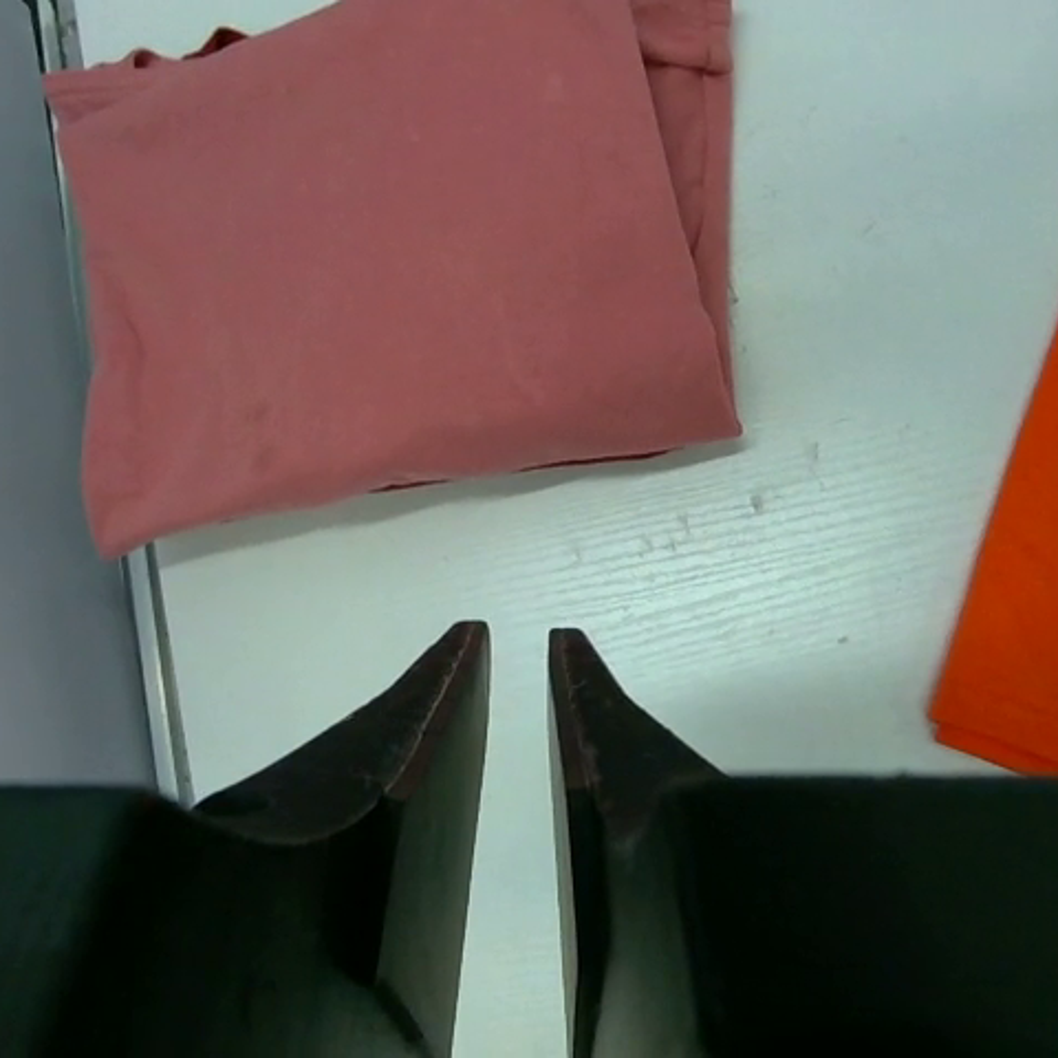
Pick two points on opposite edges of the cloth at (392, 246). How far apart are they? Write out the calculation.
Physical size ≈ 28.6 cm
Opposite edges: (88, 304), (727, 183)
Apparent size = √((727 − 88)² + (304 − 183)²) = 650 px
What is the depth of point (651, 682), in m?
0.348
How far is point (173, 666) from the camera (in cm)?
40.7
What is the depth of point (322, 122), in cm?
34.9
